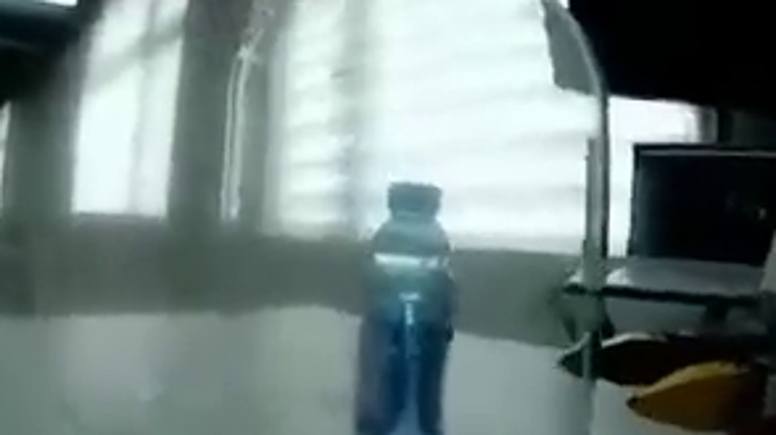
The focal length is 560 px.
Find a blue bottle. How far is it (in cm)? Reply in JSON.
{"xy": [407, 280], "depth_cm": 38.8}
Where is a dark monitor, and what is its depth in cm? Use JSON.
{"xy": [706, 201], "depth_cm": 90.9}
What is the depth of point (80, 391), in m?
0.575
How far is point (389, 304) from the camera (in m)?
0.392
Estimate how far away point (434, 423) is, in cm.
39.1
